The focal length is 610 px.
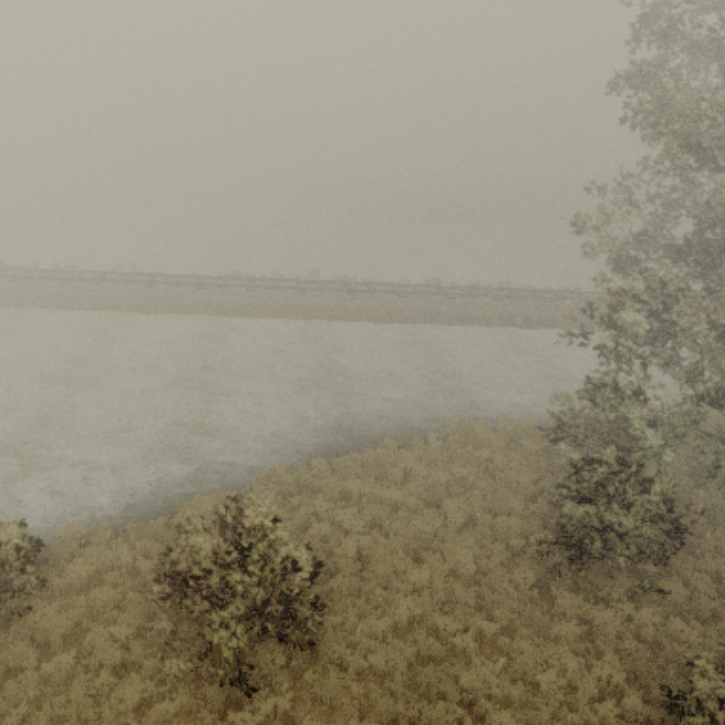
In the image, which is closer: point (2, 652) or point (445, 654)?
point (2, 652)

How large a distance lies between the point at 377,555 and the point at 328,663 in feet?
9.64

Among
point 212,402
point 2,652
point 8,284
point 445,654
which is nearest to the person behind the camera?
point 2,652

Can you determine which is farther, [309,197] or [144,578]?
[309,197]

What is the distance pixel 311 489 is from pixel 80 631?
706cm

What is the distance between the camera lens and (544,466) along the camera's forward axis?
19978 millimetres

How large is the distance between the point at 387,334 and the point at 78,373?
14.9 meters

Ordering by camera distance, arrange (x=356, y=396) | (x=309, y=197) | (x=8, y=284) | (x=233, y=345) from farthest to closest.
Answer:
(x=309, y=197) → (x=8, y=284) → (x=233, y=345) → (x=356, y=396)

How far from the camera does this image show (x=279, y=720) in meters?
11.4

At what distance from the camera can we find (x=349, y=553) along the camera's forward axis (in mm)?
15174

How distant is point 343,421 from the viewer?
22.1 metres

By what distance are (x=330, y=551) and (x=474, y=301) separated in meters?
22.4

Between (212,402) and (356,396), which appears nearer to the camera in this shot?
(212,402)

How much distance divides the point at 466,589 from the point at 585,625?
8.12 ft

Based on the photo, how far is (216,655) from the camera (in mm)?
12536

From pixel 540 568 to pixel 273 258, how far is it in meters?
32.7

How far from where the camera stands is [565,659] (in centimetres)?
1328

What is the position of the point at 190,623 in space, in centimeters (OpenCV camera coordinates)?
(-357, 521, 1280)

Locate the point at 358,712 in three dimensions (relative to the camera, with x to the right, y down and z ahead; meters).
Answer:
(-0.18, 6.02, 11.72)

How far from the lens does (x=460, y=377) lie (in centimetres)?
2698
